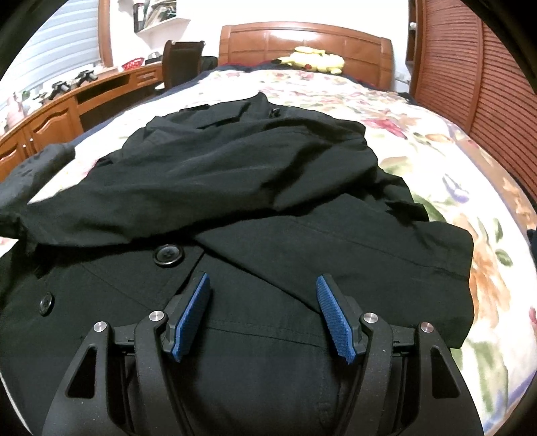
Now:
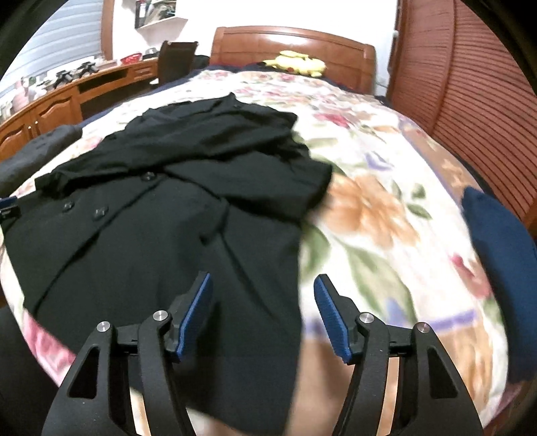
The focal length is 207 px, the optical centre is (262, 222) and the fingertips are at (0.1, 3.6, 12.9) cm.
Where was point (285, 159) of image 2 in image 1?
[403, 217]
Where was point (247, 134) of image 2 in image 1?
[323, 162]
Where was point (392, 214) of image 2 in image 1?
[490, 273]
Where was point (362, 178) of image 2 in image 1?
[459, 223]
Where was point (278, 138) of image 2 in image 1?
[369, 170]
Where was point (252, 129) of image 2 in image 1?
[324, 151]
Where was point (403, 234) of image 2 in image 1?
[502, 299]
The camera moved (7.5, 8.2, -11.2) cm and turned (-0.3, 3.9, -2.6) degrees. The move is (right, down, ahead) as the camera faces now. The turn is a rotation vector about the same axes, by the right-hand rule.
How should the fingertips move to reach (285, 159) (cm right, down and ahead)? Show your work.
In image 1: (403, 217)
Lens distortion: too large to triangulate
Estimated depth ≈ 25.9 cm
Right of the camera ≈ 3.0 cm
Down from the camera ≈ -8.2 cm
From the fingertips = (right, down, depth) − fingertips = (3.0, -8.2, 25.9) − (0.1, 3.6, 12.9) = (2.9, -11.8, 13.0) cm
Would closing now pinch that exact spot? no
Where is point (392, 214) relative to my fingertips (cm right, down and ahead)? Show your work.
In image 1: (490, 273)
Lens distortion: too large to triangulate
Estimated depth ≈ 24.8 cm
Right of the camera ≈ 18.1 cm
Down from the camera ≈ -1.1 cm
From the fingertips = (right, down, depth) − fingertips = (18.1, -1.1, 24.8) − (0.1, 3.6, 12.9) = (18.0, -4.7, 11.9) cm
Would closing now pinch that exact spot? no
